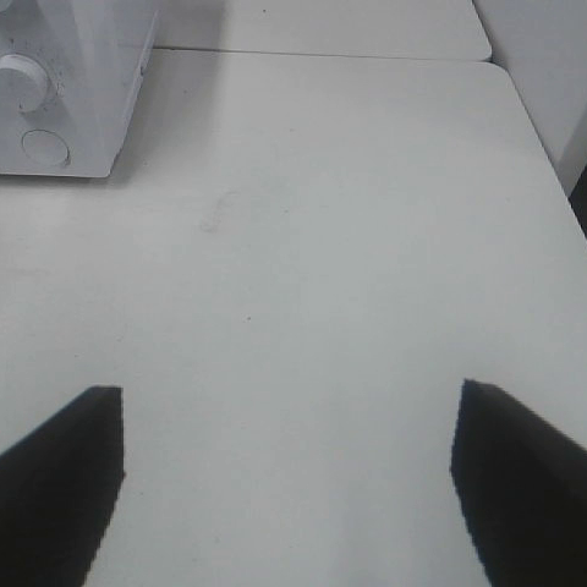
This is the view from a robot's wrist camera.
Are the gripper fingertips closer than 30 centimeters to the round button at (47, 147)?
No
In the hand cam, gripper up or down to aim squarely at the microwave at (16, 86)?
Up
How should I move, left or right, to get my gripper in line with the microwave at (16, 86)?
Left
With 80 centimeters more along my pointing direction, would I still be short of the microwave at (16, 86)?
No
